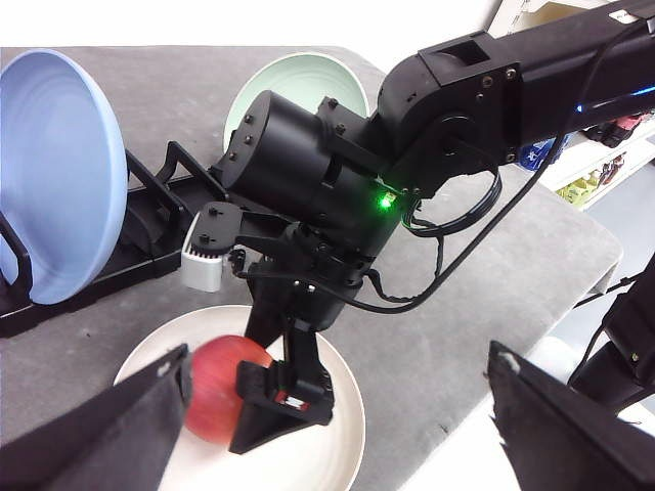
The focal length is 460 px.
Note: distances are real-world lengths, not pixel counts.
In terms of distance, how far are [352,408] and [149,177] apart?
0.294m

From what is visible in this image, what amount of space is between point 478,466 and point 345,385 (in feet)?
0.483

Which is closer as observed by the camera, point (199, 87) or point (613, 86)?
point (613, 86)

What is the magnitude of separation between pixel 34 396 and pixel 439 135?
1.151 ft

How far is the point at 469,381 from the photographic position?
50.5 cm

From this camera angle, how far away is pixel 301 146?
23.9 cm

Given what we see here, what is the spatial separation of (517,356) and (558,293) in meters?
0.632

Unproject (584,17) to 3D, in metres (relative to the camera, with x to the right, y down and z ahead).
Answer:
(0.122, -0.114, 0.234)

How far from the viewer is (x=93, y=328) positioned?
410 millimetres

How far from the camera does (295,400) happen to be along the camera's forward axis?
0.295 meters

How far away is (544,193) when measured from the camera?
91.4cm

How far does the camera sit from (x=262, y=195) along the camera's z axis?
24.8 centimetres

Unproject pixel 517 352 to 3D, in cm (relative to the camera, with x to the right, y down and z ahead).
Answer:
(21.3, 13.0, 56.4)

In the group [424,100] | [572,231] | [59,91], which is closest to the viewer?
[424,100]

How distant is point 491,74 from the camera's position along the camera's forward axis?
220 mm

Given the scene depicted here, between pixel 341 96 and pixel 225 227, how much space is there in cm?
34.7

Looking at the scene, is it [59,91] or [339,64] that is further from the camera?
[339,64]

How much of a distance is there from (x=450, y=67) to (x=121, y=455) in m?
0.213

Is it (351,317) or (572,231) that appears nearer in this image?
(351,317)

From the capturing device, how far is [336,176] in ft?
0.823

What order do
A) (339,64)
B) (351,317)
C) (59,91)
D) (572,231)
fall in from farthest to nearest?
1. (572,231)
2. (339,64)
3. (351,317)
4. (59,91)

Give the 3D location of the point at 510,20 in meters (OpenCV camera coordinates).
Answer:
(0.541, -0.715, 1.492)

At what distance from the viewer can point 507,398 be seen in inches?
4.31
